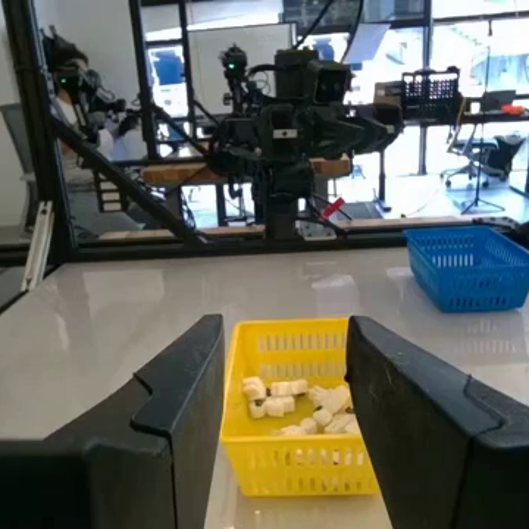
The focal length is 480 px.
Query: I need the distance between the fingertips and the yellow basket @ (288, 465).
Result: 22.0cm
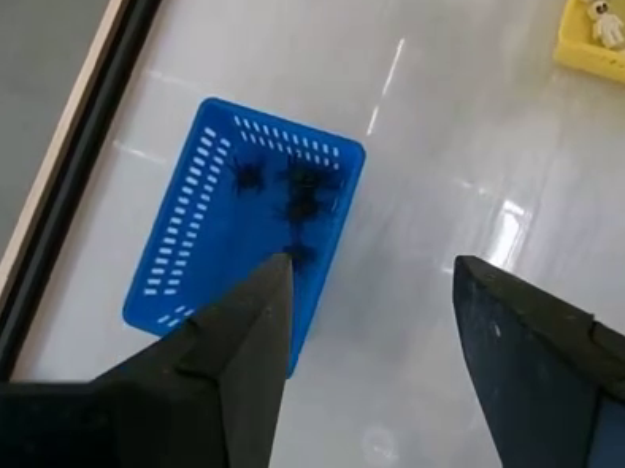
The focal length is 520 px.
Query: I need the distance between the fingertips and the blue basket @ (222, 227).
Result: 27.8cm
